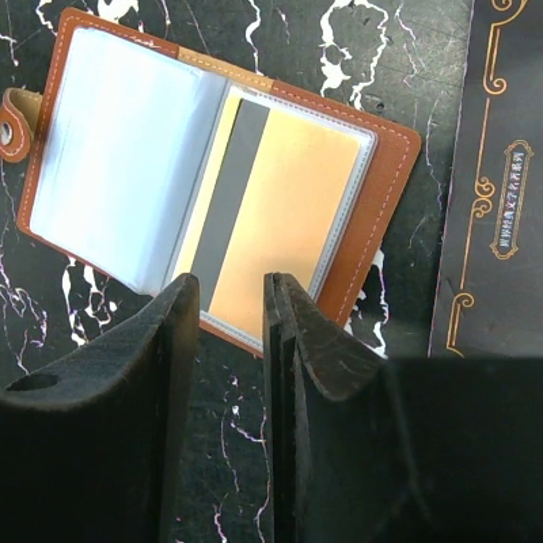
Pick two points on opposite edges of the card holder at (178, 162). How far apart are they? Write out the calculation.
Actual span ≈ 15.6 cm
Opposite edges: (2, 109), (373, 257)
Span in the image = sqrt((373 - 2)^2 + (257 - 109)^2) = 399 px
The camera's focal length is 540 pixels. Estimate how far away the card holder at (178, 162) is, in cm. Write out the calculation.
Depth = focal length * actual span / span in the image = 540 * 15.6 / 399 = 21.1 cm
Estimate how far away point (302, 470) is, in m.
0.07
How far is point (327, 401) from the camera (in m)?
0.05
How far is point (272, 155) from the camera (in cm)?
19.6
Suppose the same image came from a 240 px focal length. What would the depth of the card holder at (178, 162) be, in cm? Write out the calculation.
Depth = focal length * actual span / span in the image = 240 * 15.6 / 399 = 9.4 cm
